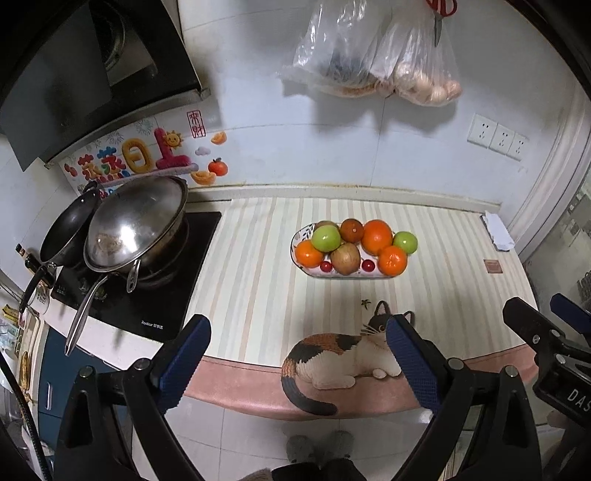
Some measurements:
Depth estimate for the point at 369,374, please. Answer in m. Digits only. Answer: 0.365
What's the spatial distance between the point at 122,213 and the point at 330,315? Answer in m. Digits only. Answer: 0.509
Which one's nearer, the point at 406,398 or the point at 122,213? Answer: point at 406,398
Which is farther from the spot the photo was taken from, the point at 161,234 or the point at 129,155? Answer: point at 129,155
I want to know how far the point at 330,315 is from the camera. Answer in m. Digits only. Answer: 0.446
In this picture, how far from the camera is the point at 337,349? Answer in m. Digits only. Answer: 0.401
